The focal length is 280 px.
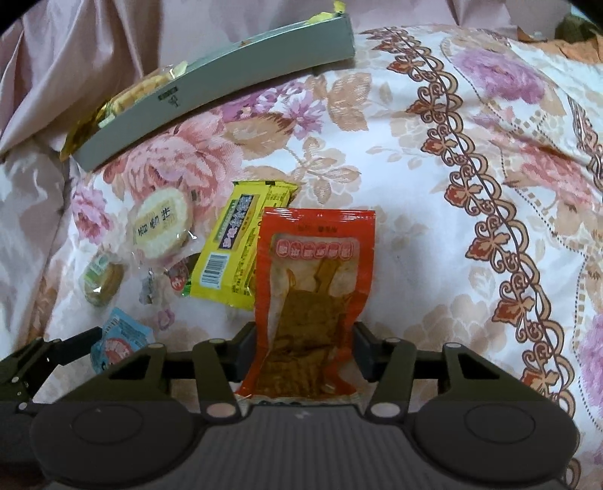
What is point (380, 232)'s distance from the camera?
188mm

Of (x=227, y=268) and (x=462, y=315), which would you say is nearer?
(x=462, y=315)

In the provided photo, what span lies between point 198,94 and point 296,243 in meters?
0.174

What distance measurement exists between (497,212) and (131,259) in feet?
1.096

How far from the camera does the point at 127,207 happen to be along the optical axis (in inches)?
10.93

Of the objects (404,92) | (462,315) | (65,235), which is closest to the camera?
(462,315)

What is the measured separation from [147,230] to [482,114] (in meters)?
0.324

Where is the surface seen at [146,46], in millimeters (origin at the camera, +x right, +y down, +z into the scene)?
(-277, -380, 321)

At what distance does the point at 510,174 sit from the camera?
16.8 cm

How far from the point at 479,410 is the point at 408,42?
29.8cm

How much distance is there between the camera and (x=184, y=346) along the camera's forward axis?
0.192 meters

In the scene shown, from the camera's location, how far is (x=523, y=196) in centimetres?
15.5

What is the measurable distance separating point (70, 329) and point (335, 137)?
0.358m

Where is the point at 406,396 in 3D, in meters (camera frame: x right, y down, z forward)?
(0.025, 0.033, 0.060)

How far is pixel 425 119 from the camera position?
20.5 centimetres

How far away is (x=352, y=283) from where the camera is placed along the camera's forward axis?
13.7 centimetres

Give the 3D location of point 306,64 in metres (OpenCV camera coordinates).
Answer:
(0.002, -0.157, 0.182)

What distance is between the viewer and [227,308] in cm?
19.5

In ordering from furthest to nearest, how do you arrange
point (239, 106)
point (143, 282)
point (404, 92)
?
point (143, 282) > point (239, 106) > point (404, 92)

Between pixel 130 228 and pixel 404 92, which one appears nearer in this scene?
pixel 404 92

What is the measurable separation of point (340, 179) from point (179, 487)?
0.217 m

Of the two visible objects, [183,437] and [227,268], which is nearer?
[183,437]

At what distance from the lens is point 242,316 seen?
189mm
